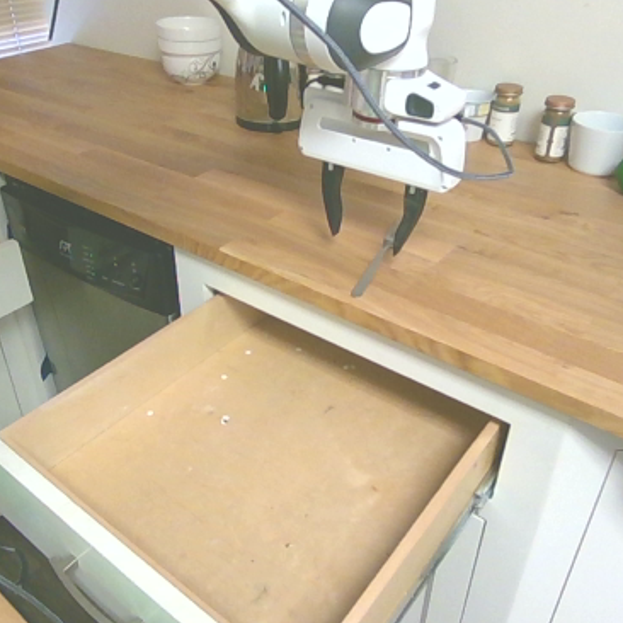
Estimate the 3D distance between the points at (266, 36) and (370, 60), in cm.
10.7
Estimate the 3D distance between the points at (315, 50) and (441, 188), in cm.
20.8
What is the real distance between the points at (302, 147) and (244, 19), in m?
0.189
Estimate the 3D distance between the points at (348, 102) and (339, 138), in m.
0.056
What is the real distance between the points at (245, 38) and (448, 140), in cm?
23.0
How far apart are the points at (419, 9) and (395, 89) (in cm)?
7.7
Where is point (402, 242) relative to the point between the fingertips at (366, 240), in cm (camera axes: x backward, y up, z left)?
4.1, -0.4, -3.6
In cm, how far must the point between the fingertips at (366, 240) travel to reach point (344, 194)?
6.3
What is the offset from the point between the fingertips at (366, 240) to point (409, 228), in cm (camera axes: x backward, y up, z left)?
4.6, 1.1, -4.3
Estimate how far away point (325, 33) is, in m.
0.585
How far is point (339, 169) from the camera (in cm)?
78.8
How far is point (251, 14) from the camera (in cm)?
64.2
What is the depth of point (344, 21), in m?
0.578
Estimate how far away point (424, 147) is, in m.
0.705
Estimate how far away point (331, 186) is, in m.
0.805
